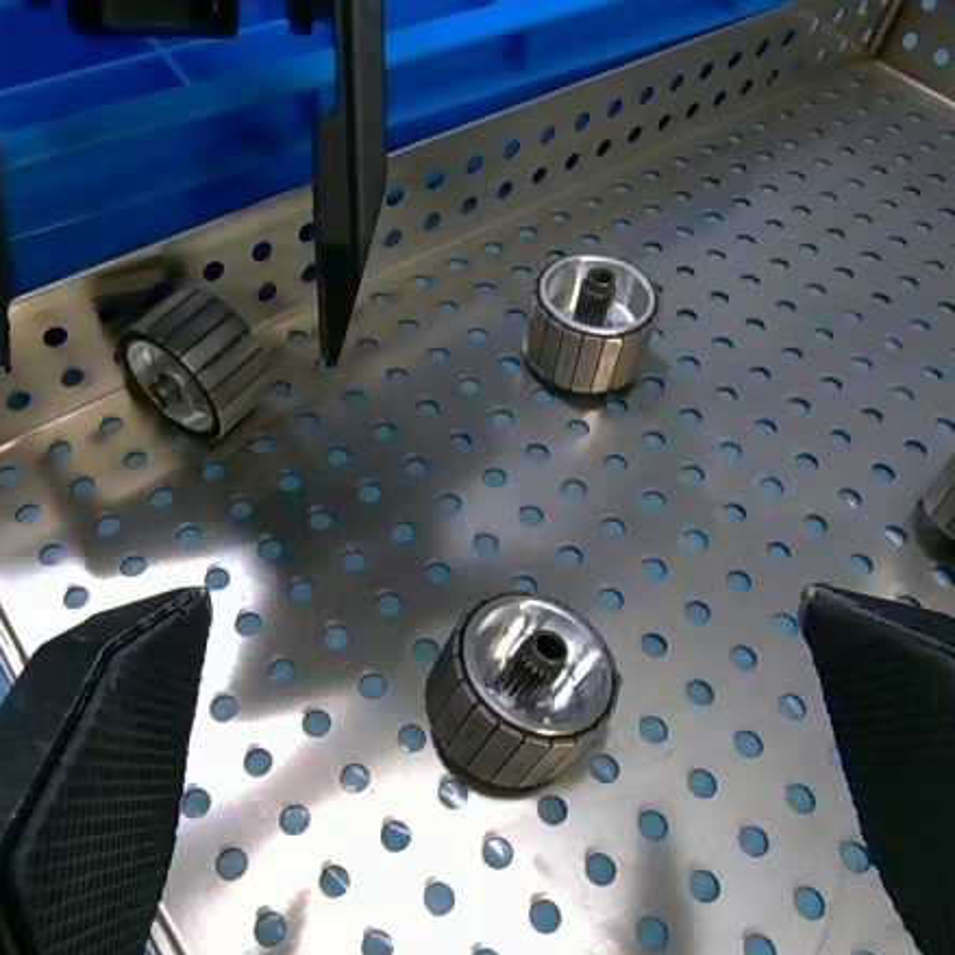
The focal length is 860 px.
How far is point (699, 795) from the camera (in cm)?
18.1
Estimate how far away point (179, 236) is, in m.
0.21
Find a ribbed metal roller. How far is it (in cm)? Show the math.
Pixel: (194, 360)
Opposite edges: (149, 313), (247, 412)
Size in pixels = sqrt((247 - 149)^2 + (412 - 313)^2) = 139 px
Physical size ≈ 3.4 cm
Distance from the camera = focal length * physical size / size in pixels = 860 * 3.4 / 139 = 21.0 cm
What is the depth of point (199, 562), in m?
0.21
